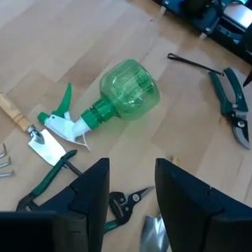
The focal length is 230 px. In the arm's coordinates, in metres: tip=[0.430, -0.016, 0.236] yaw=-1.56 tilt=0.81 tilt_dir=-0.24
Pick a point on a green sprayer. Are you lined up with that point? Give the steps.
Green sprayer: pixel (119, 92)
Spot straight below the gripper: (76, 210)
Error right in the image ≈ 0.045 m
Error up in the image ≈ 0.158 m
Image right, in the arm's axes = (cos(yaw), sin(yaw)) = (cos(-1.56), sin(-1.56)) = (0.011, -1.000)
Image up, in the arm's axes = (-sin(yaw), cos(yaw)) = (1.000, 0.011)
Move = error right · image right + error up · image up = 0.045 · (0.011, -1.000) + 0.158 · (1.000, 0.011) = (0.158, -0.043) m
Target = tip + move = (0.430, -0.016) + (0.158, -0.043) = (0.588, -0.059) m
Length of the move = √(0.158² + (-0.043)²) = 0.164 m
Lined up (within 0.02 m)? 0.164 ≥ 0.02, so no
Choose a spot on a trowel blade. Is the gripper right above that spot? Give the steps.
Trowel blade: pixel (150, 231)
Spot straight below the gripper: (76, 210)
Error right in the image ≈ 0.110 m
Error up in the image ≈ -0.027 m
Image right, in the arm's axes = (cos(yaw), sin(yaw)) = (cos(-1.56), sin(-1.56)) = (0.011, -1.000)
Image up, in the arm's axes = (-sin(yaw), cos(yaw)) = (1.000, 0.011)
Move = error right · image right + error up · image up = 0.110 · (0.011, -1.000) + (-0.027) · (1.000, 0.011) = (-0.026, -0.110) m
Target = tip + move = (0.430, -0.016) + (-0.026, -0.110) = (0.404, -0.126) m
Length of the move = √((-0.026)² + (-0.110)²) = 0.113 m
Lined up (within 0.02 m)? 0.113 ≥ 0.02, so no
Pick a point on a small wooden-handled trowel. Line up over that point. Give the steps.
Small wooden-handled trowel: pixel (18, 115)
Spot straight below the gripper: (76, 210)
Error right in the image ≈ -0.095 m
Error up in the image ≈ 0.127 m
Image right, in the arm's axes = (cos(yaw), sin(yaw)) = (cos(-1.56), sin(-1.56)) = (0.011, -1.000)
Image up, in the arm's axes = (-sin(yaw), cos(yaw)) = (1.000, 0.011)
Move = error right · image right + error up · image up = -0.095 · (0.011, -1.000) + 0.127 · (1.000, 0.011) = (0.126, 0.096) m
Target = tip + move = (0.430, -0.016) + (0.126, 0.096) = (0.556, 0.080) m
Length of the move = √(0.126² + 0.096²) = 0.158 m
Lined up before moving (within 0.02 m)? 0.158 ≥ 0.02, so no
